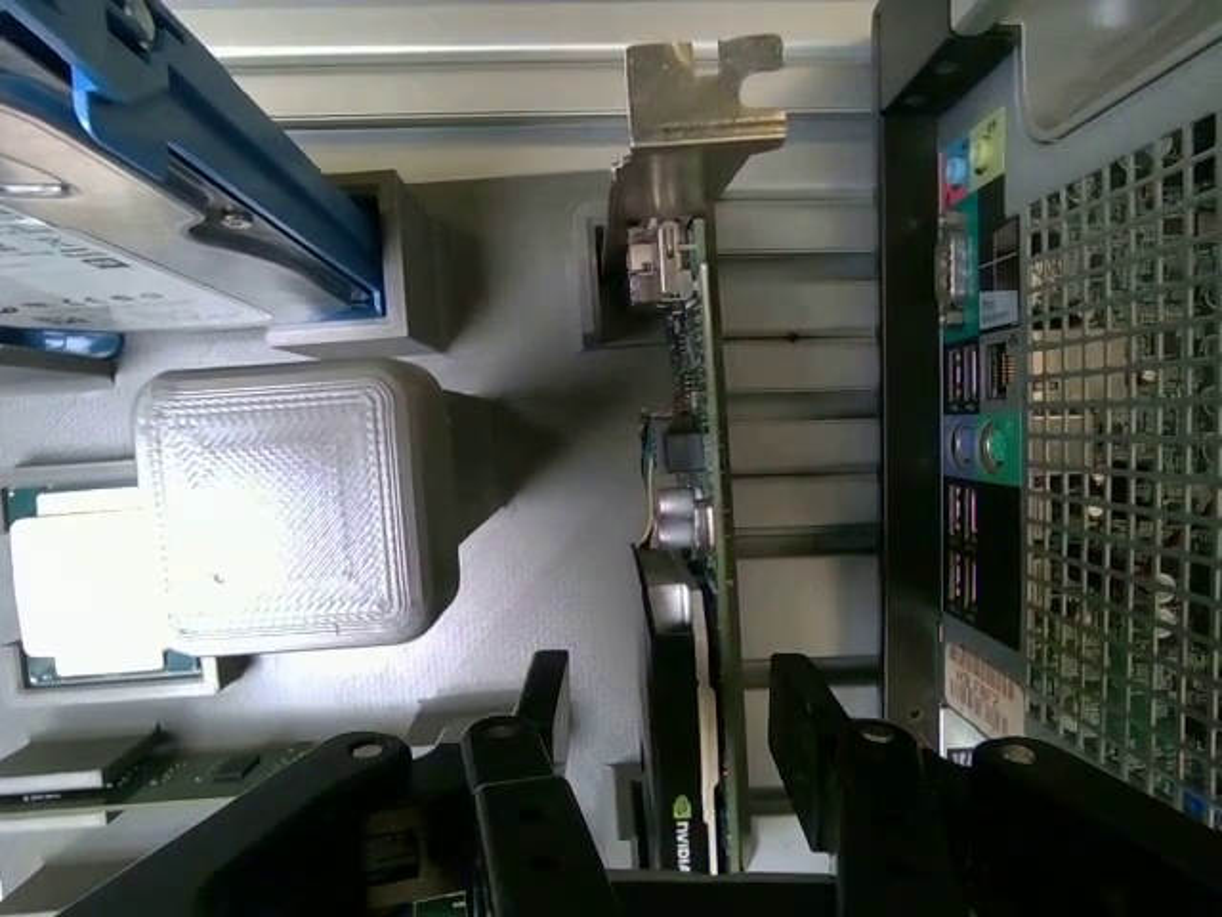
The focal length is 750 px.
[INFO] the white block vs the gpu nearer: The white block.
[INFO] the white block width, estimated: 29 mm.
